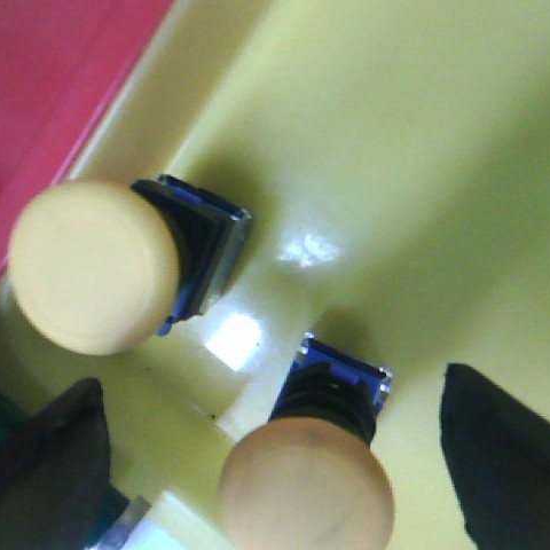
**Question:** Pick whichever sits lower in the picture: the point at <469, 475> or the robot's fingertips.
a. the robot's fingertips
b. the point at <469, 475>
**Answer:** b

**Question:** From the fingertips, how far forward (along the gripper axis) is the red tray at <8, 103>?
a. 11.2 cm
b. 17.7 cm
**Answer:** a

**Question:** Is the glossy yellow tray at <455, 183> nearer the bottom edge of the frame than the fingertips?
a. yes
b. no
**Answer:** b

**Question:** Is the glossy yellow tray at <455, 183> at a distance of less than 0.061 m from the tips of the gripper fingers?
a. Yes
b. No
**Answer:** b

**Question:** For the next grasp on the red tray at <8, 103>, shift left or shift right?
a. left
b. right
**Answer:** a

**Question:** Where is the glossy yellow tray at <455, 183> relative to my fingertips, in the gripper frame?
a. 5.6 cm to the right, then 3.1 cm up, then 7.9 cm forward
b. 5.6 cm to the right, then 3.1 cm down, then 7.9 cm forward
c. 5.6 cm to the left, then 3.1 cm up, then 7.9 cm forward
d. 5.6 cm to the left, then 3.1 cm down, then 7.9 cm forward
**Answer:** a

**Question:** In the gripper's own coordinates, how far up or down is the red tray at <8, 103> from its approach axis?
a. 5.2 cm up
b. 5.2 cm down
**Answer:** a

